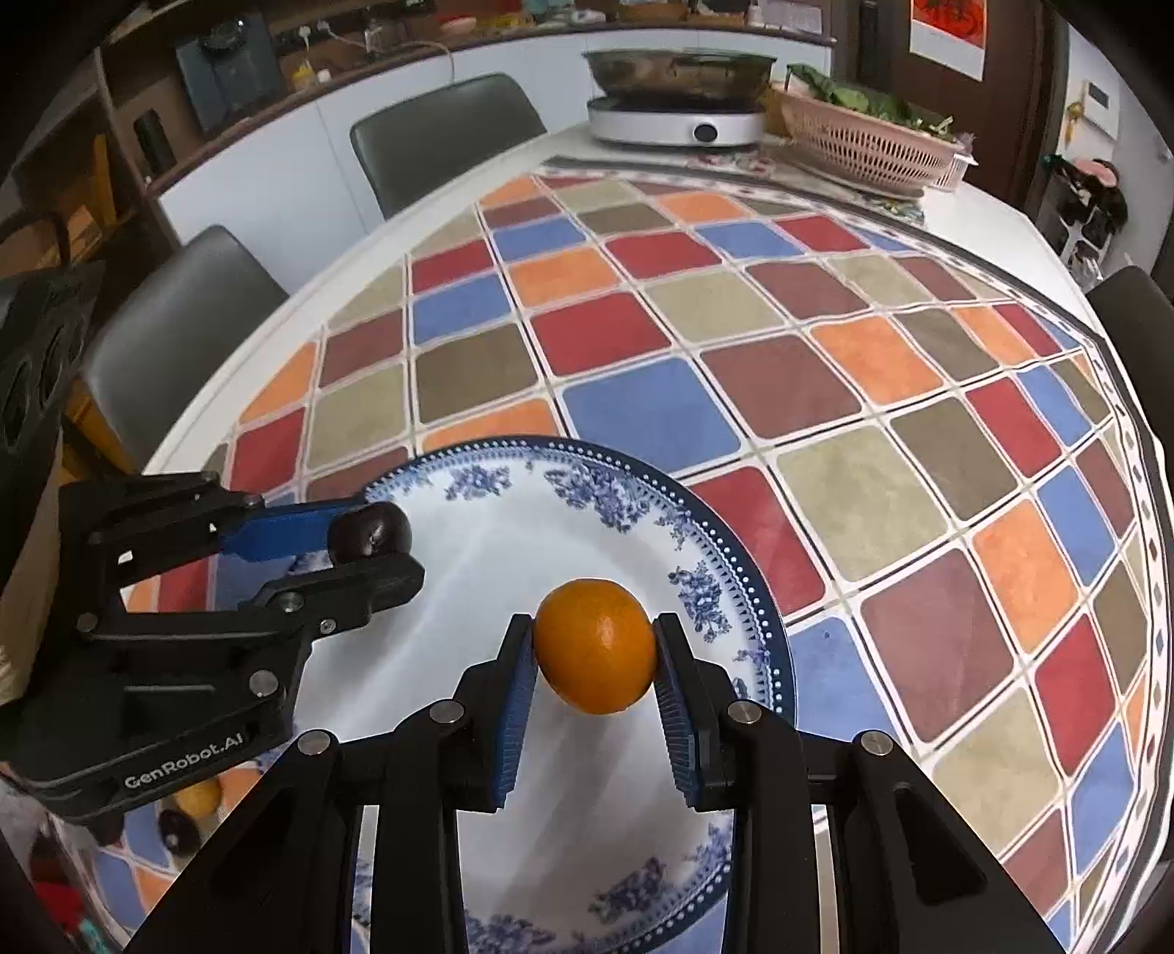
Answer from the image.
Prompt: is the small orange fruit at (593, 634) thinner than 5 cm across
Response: yes

